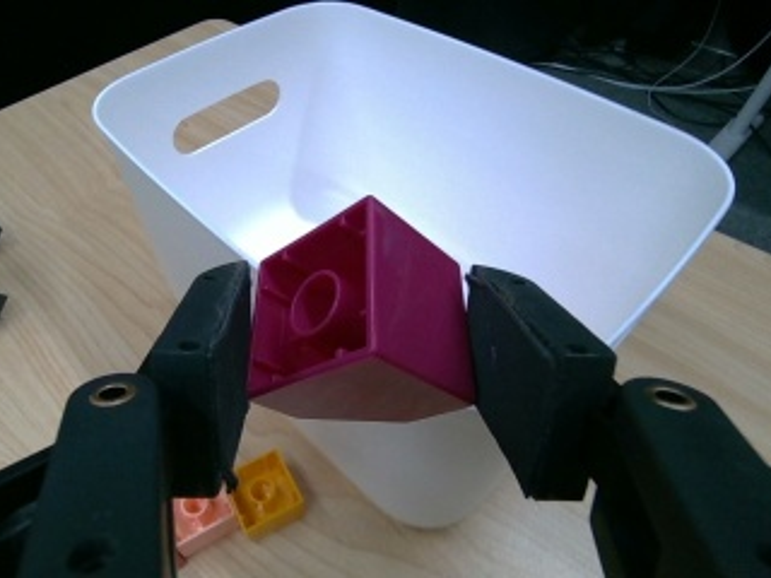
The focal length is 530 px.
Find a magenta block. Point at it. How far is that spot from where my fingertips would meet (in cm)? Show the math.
Where the fingertips would meet: at (358, 319), depth ≈ 11.2 cm
Magenta block: at (319, 307), depth ≈ 9.8 cm
Forward = object depth - fingertip depth = 9.8 - 11.2 = -1.4 cm
Right of the fingertips ≈ -0.8 cm
Down from the fingertips ≈ -0.3 cm
Straight-line distance = √(forward² + right² + down²) = √((-1.4)² + (-0.8)² + (-0.3)²) = 1.6 cm
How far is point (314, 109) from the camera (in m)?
0.370
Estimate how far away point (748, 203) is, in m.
1.356
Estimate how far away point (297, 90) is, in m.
0.356
